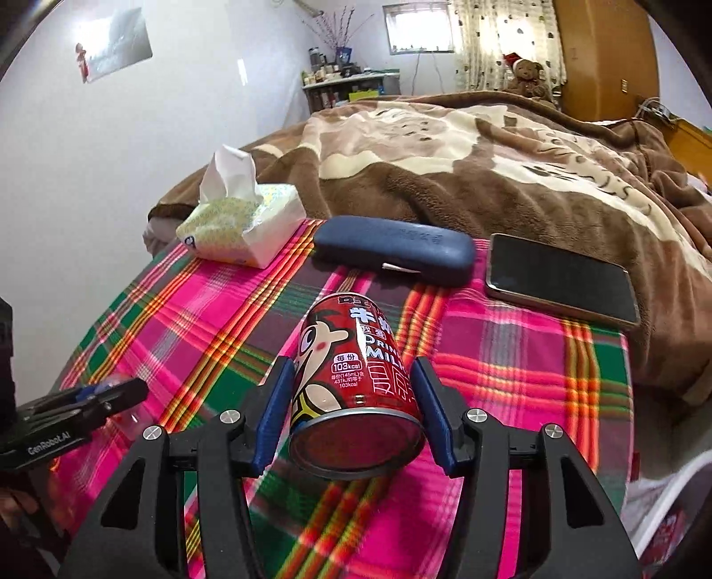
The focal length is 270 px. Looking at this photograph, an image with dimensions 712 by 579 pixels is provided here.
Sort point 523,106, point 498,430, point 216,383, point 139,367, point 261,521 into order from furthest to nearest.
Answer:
point 523,106 → point 139,367 → point 216,383 → point 261,521 → point 498,430

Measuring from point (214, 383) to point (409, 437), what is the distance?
15.9cm

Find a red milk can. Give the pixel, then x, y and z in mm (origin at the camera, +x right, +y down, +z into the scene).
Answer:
(356, 392), at (2, 32, 90)

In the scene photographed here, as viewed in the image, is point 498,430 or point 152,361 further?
point 152,361

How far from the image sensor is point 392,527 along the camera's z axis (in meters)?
0.10

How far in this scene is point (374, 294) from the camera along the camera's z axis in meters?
0.22

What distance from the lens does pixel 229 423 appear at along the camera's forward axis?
0.235 feet

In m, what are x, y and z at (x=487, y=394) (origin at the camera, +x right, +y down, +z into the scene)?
(0.084, 0.059, 0.145)

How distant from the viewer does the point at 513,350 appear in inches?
6.29

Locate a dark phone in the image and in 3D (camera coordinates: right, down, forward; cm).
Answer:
(563, 279), at (18.0, -1.5, 18.0)

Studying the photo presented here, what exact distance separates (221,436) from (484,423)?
0.255 ft

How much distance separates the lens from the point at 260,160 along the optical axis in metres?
0.55

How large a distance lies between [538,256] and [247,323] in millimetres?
264

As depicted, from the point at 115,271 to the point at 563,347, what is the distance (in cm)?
145.5

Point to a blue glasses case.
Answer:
(394, 250)

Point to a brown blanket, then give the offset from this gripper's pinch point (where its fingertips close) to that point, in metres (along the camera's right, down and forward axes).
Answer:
(489, 169), offset (0.228, -0.244, 0.244)

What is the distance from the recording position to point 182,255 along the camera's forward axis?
1.125 feet

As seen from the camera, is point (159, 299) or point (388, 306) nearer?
point (388, 306)

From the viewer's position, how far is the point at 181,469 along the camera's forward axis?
0.06 metres

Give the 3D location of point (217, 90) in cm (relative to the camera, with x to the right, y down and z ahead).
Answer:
(-76.0, -119.2, 112.1)

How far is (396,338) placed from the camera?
187 millimetres
